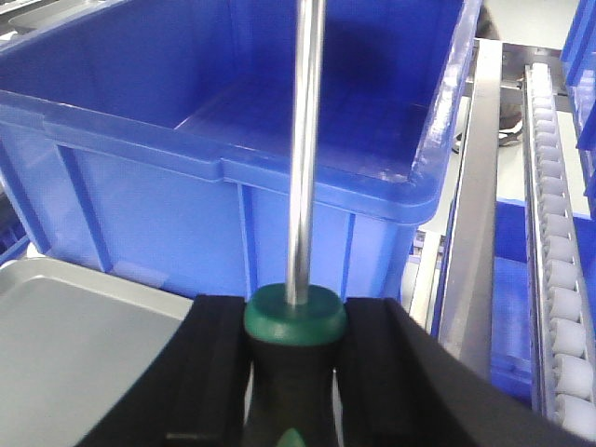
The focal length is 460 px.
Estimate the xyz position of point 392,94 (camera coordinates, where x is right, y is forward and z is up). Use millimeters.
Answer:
(141, 683, 167)

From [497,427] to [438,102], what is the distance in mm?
282

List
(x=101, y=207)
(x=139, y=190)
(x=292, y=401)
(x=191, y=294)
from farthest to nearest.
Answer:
(x=191, y=294) > (x=101, y=207) > (x=139, y=190) > (x=292, y=401)

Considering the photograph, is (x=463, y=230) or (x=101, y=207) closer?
(x=101, y=207)

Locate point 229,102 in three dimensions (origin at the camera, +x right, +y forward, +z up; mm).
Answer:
(-98, 672, 152)

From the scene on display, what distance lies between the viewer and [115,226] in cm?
36.0

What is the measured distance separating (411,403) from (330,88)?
0.66m

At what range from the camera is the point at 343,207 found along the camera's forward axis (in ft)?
0.83

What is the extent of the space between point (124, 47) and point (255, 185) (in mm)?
312

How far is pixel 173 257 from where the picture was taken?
35.8 centimetres

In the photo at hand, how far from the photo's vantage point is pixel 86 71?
0.44 m

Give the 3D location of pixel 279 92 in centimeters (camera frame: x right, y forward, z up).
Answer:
(-2.6, 69.9, 17.4)

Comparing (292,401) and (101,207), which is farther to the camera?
(101,207)

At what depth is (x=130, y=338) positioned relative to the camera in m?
0.36

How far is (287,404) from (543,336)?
1.194 feet

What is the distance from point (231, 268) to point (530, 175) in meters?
0.43

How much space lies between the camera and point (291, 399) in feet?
0.34

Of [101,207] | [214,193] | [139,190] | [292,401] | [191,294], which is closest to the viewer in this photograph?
[292,401]

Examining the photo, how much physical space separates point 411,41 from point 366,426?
63.0cm

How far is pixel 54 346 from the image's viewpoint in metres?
0.35

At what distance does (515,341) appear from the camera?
0.95m

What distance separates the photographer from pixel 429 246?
1192 mm

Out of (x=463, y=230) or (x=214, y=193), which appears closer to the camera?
(x=214, y=193)
